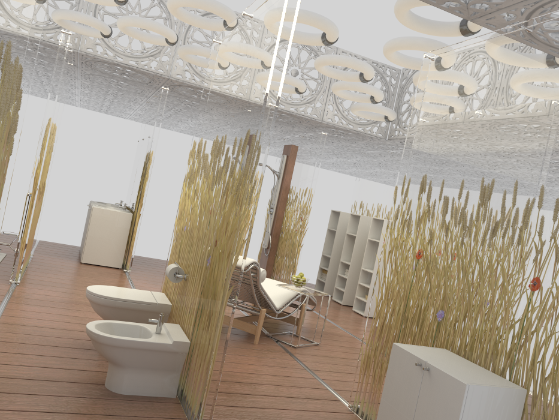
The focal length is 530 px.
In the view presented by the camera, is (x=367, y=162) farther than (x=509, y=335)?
Yes

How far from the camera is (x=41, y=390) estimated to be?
3.06 m

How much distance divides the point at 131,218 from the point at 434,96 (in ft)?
16.7

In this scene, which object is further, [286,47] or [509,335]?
[286,47]

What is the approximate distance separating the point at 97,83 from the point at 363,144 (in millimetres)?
4913

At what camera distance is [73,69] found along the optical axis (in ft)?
28.2

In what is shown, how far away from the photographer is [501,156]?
290 cm

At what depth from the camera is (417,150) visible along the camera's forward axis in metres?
3.64

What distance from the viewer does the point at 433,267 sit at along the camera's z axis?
10.6 ft

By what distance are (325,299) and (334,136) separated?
3.00 metres

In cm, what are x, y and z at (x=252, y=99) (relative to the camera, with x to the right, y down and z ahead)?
(-16, -64, 309)

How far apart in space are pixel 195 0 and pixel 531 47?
322 cm

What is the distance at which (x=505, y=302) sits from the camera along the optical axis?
2673 mm

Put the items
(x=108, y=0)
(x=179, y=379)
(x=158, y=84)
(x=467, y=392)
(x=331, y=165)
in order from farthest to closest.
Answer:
(x=331, y=165) > (x=158, y=84) > (x=108, y=0) > (x=179, y=379) > (x=467, y=392)

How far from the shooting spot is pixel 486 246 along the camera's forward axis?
2869 mm

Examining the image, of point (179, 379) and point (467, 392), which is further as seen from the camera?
point (179, 379)

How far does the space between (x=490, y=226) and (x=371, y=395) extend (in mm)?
1459

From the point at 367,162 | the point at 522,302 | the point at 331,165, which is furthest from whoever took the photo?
the point at 331,165

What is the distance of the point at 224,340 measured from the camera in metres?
2.94

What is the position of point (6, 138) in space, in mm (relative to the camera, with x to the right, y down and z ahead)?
(-1225, -319, 2402)

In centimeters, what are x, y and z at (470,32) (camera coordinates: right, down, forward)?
(152, -141, 422)

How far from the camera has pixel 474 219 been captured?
300 cm

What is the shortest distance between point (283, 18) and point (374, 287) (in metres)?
1.94
